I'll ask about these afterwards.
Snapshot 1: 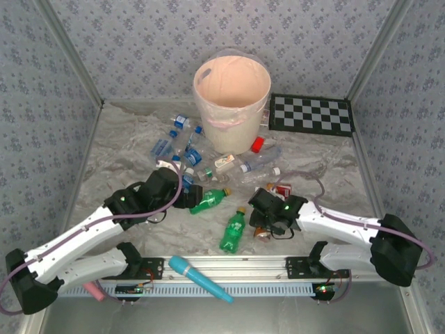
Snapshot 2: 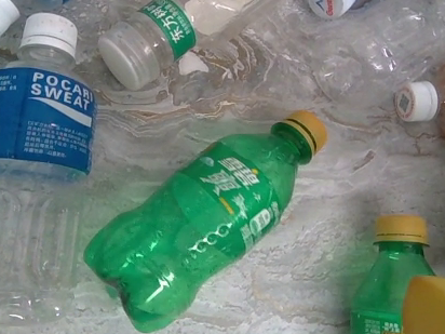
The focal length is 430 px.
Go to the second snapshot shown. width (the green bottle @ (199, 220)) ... 5.6 cm
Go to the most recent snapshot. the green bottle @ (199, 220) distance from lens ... 21.4 cm
